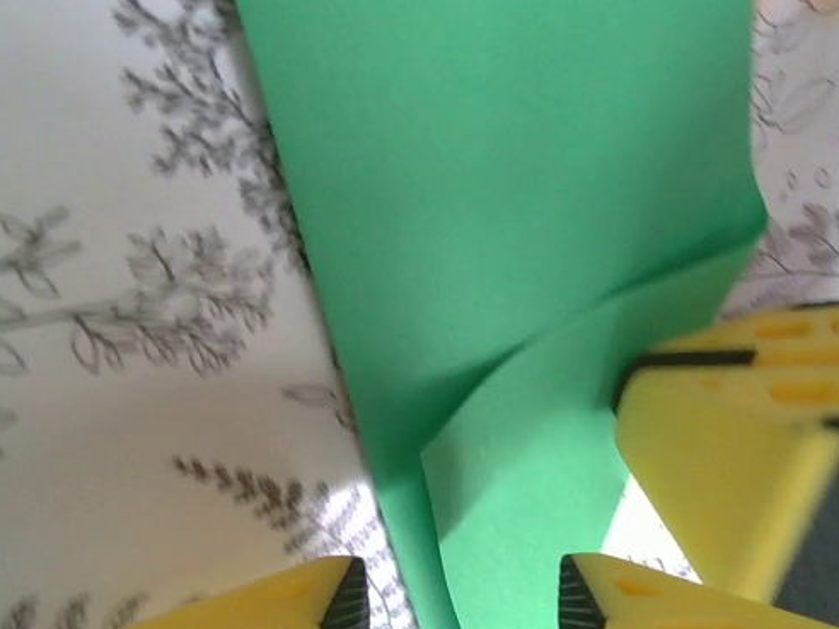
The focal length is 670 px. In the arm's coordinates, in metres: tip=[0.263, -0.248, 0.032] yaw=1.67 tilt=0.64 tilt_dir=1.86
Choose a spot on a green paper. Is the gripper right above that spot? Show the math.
Green paper: at (507, 108)
Where the gripper would land: (399, 526)
Error right in the image ~ 0.019 m
Error up in the image ~ 0.063 m
Image right, in the arm's axes = (cos(yaw), sin(yaw)) = (cos(1.67), sin(1.67)) = (-0.099, 0.995)
Image up, in the arm's axes = (-sin(yaw), cos(yaw)) = (-0.995, -0.099)
Move = error right * image right + error up * image up = 0.019 * (-0.099, 0.995) + 0.063 * (-0.995, -0.099) = (-0.065, 0.013) m
Goal = tip + move = (0.263, -0.248) + (-0.065, 0.013) = (0.198, -0.235) m
Distance to move = sqrt((-0.065)**2 + 0.013**2) = 0.066 m
Lined up (within 0.02 m)? 0.066 >= 0.02, so no
